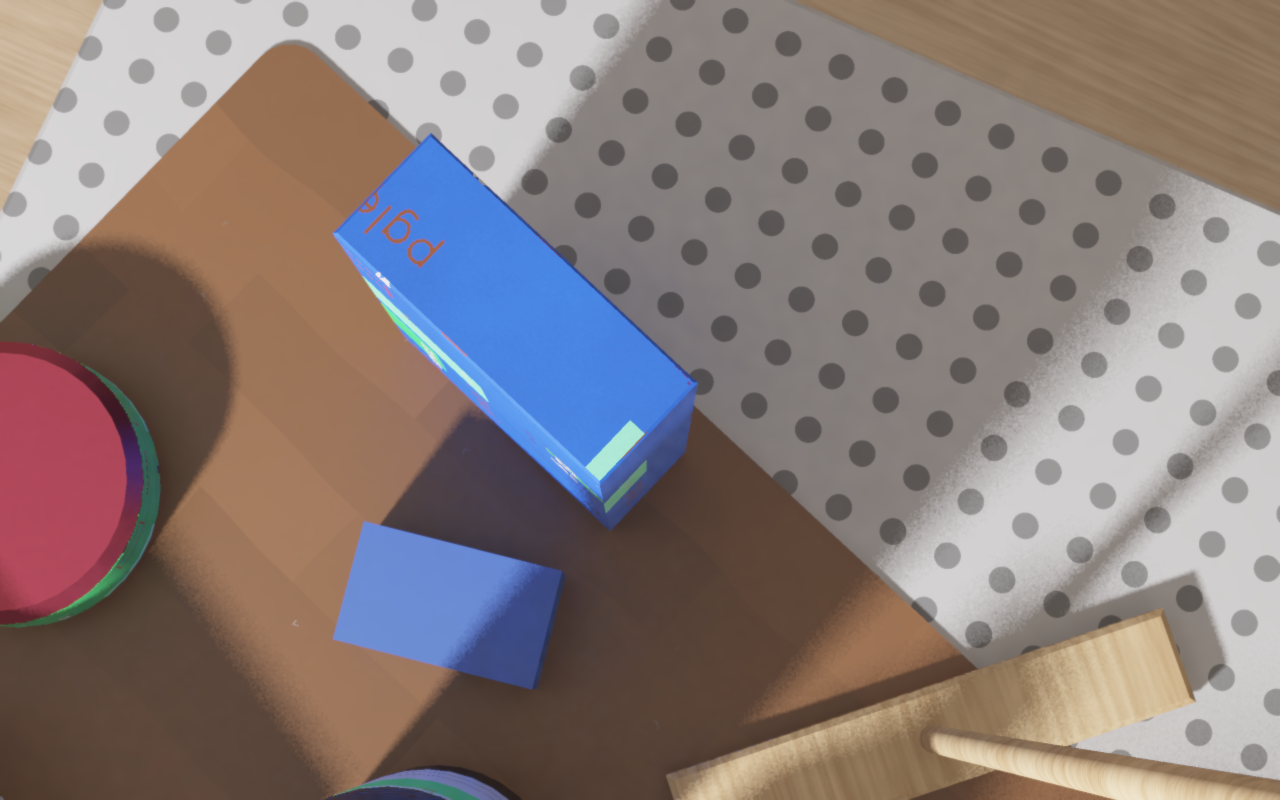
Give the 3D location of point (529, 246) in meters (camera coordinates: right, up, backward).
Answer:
(-0.027, 0.037, -0.579)

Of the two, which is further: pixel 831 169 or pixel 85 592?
pixel 831 169

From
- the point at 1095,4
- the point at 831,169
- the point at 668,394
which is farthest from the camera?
the point at 1095,4

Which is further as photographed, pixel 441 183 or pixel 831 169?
pixel 831 169

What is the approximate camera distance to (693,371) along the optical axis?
29.79 inches

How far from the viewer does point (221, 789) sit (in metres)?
0.74

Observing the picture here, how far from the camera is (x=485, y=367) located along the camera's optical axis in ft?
1.89

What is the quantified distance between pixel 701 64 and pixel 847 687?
202 mm

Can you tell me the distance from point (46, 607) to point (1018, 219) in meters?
0.32

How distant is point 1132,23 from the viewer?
164.5 centimetres

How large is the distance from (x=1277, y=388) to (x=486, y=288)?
0.30 metres

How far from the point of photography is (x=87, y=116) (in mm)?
766

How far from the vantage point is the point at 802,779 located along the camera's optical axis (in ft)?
2.39

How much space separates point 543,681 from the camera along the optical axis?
74.4 cm

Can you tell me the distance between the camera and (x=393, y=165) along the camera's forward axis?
763 millimetres

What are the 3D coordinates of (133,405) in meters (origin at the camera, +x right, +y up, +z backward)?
(-0.157, -0.002, -0.750)

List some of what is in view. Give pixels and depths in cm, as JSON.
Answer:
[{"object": "box", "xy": [521, 331], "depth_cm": 57.6}]

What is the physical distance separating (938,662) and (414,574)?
16.5cm
